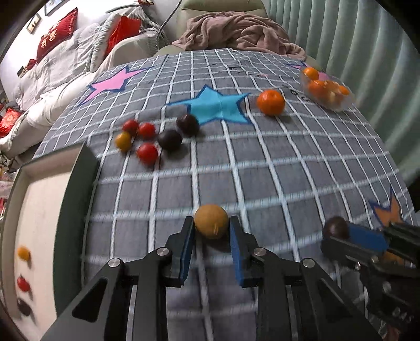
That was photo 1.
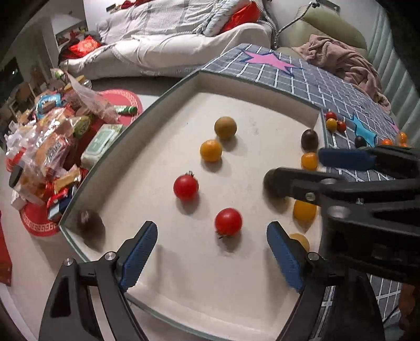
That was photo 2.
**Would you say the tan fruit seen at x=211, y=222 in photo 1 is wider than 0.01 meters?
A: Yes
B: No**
A

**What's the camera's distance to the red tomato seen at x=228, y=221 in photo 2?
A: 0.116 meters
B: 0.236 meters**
A

